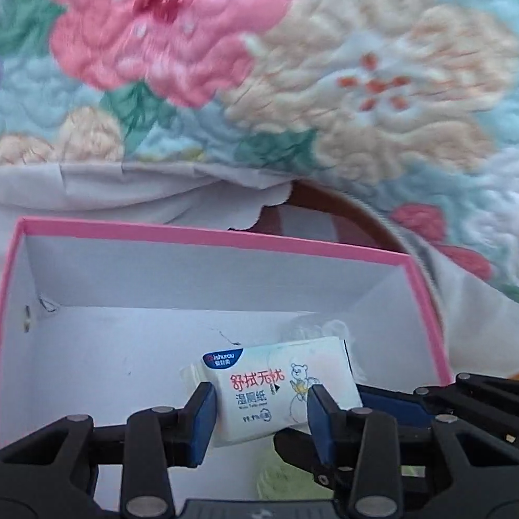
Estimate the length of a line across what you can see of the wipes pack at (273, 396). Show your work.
Actual size ≈ 3.7 cm
Edge pixels: (261, 346), (281, 428)
Size in pixels = √((281 − 261)² + (428 − 346)²) = 84 px
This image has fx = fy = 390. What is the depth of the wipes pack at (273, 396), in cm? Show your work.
Depth = focal length × actual size / size in pixels = 390 × 3.7 / 84 = 17.2 cm
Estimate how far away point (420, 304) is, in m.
0.287
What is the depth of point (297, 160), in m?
0.257
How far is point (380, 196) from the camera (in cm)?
27.4
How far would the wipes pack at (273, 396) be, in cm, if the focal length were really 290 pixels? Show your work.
Depth = focal length × actual size / size in pixels = 290 × 3.7 / 84 = 12.8 cm
